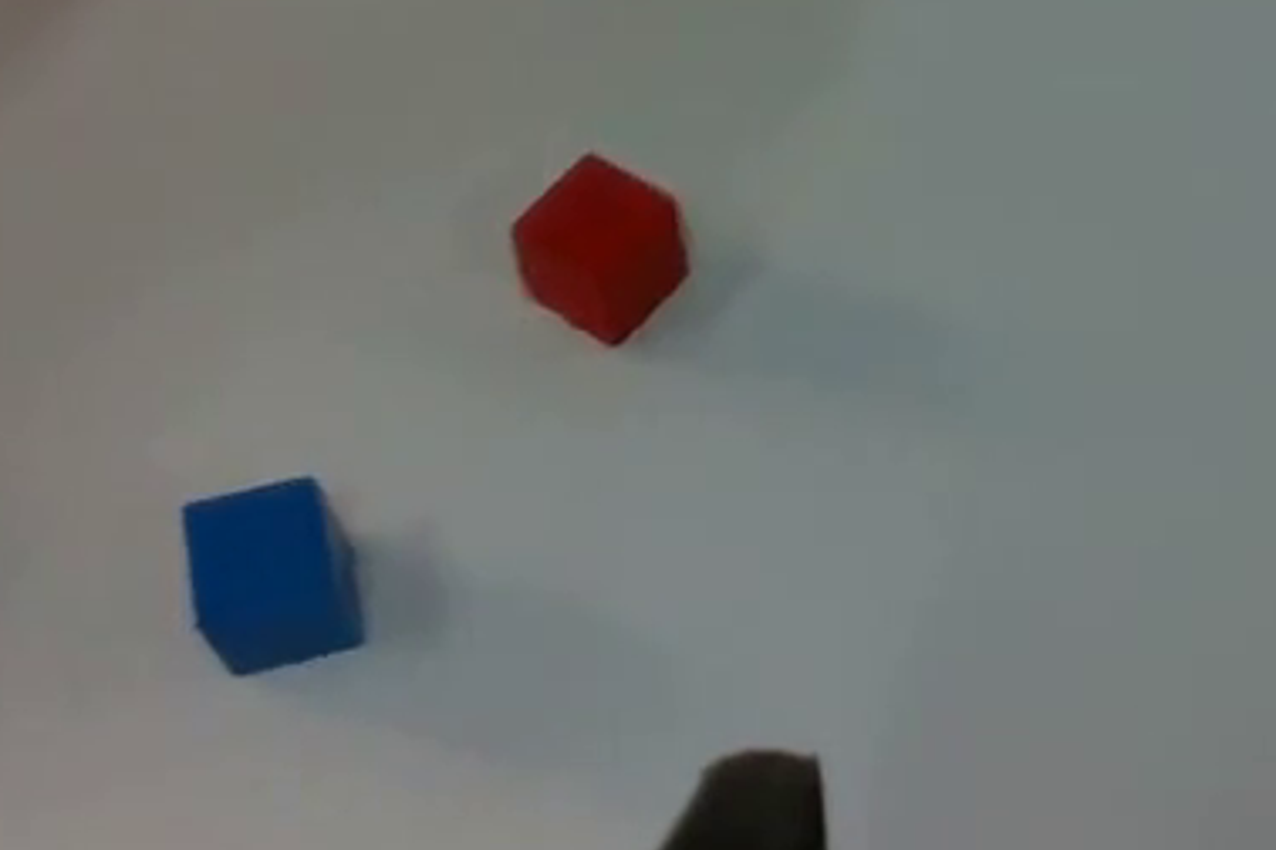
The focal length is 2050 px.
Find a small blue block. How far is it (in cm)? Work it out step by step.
Position in the image: (271, 578)
Endpoints: (253, 492), (291, 663)
Size in pixels = √((291 - 253)² + (663 - 492)²) = 175 px
Physical size ≈ 3.8 cm
Distance from the camera = focal length × physical size / size in pixels = 2050 × 3.8 / 175 = 44.5 cm
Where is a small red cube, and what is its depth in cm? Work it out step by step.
Position in the image: (602, 258)
Endpoints: (546, 305), (661, 190)
Size in pixels = √((661 - 546)² + (305 - 190)²) = 163 px
Physical size ≈ 4.0 cm
Distance from the camera = focal length × physical size / size in pixels = 2050 × 4.0 / 163 = 50.3 cm
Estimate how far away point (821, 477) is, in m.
0.476
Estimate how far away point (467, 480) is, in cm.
47.3
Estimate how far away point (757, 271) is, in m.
0.511
